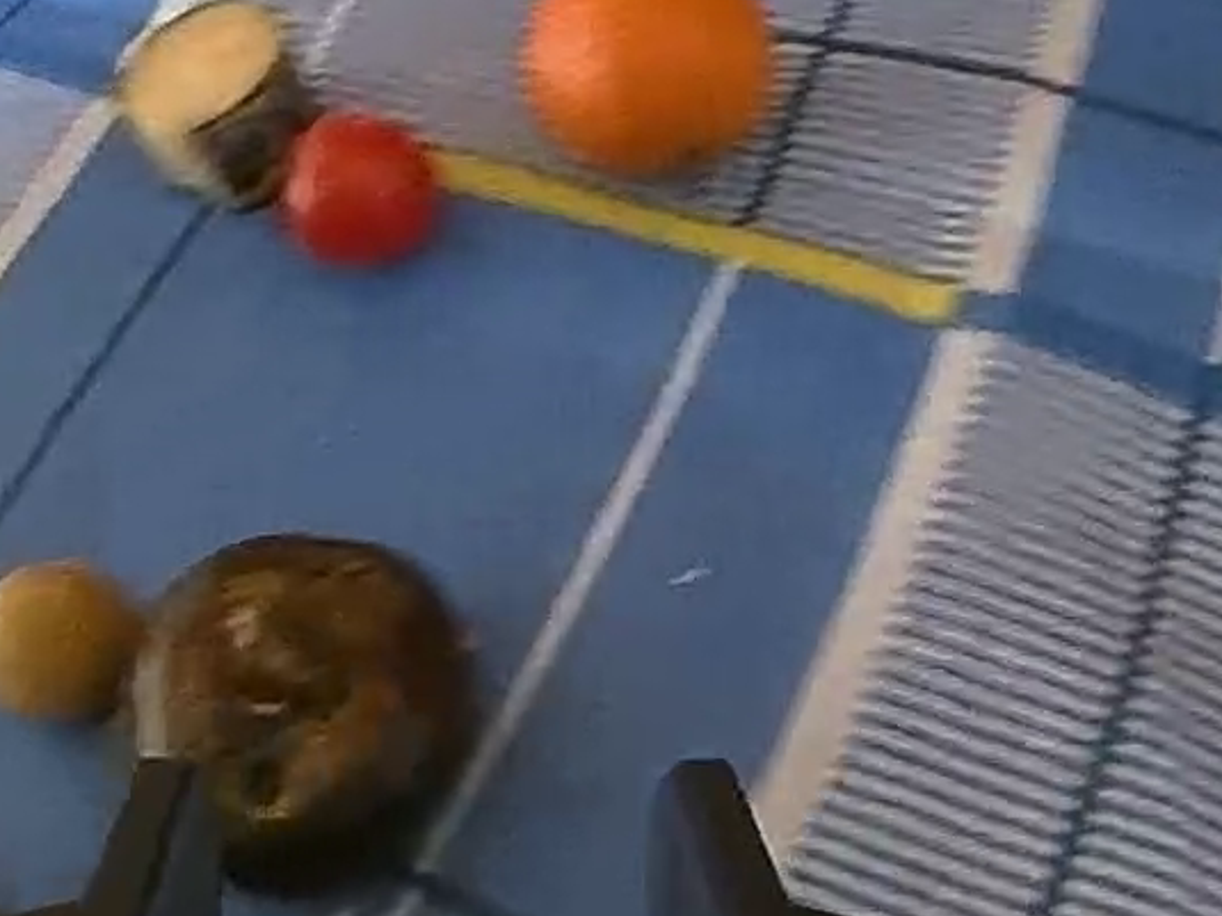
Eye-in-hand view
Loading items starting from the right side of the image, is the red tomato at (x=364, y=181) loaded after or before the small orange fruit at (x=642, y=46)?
After.
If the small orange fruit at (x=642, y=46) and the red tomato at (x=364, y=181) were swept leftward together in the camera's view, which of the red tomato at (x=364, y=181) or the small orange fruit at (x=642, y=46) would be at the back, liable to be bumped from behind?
The small orange fruit.
